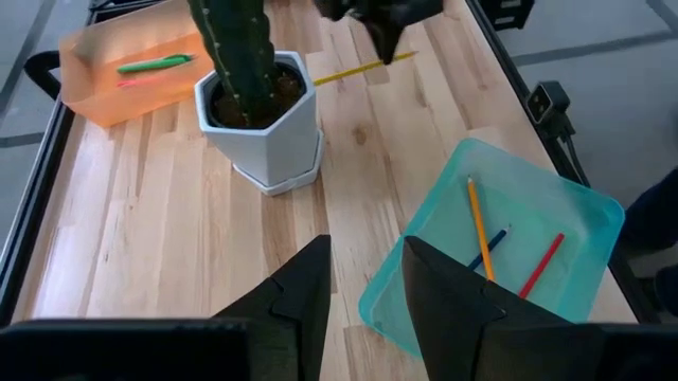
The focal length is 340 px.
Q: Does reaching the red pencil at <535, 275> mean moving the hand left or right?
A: Right
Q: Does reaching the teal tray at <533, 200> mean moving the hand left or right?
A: Right
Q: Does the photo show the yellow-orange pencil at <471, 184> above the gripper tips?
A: Yes
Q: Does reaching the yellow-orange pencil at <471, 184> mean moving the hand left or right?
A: Right
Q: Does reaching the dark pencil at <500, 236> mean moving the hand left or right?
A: Right
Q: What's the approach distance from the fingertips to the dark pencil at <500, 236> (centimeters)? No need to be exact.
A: 28 centimeters
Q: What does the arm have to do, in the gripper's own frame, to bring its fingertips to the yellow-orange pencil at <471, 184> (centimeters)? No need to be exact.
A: 16 centimeters to the right, 9 centimeters down, 34 centimeters forward
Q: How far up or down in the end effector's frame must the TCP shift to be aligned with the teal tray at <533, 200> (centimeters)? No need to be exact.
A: 10 centimeters down
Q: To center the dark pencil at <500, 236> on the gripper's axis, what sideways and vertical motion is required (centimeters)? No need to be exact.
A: 19 centimeters to the right, 14 centimeters down
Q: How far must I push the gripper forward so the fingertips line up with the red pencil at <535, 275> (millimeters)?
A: 246 millimeters
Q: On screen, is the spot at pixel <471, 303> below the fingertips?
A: Yes
